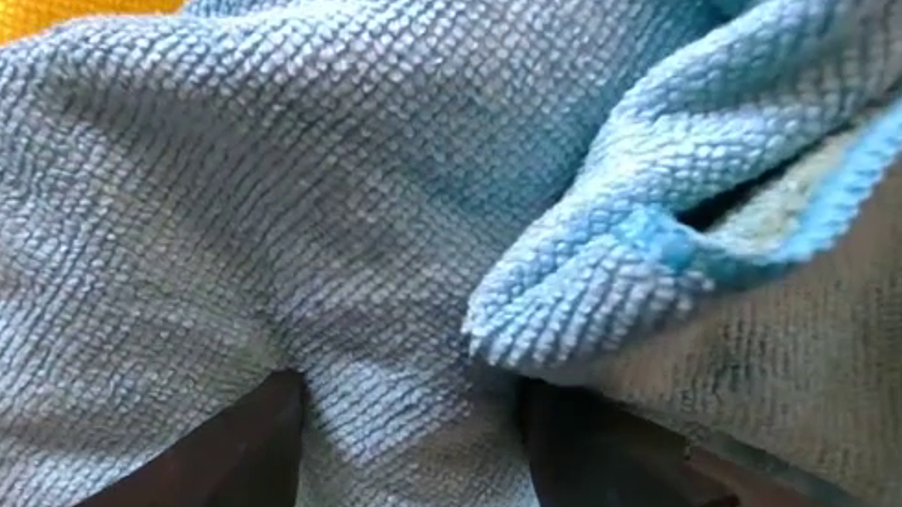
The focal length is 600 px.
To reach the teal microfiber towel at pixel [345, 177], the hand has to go left.
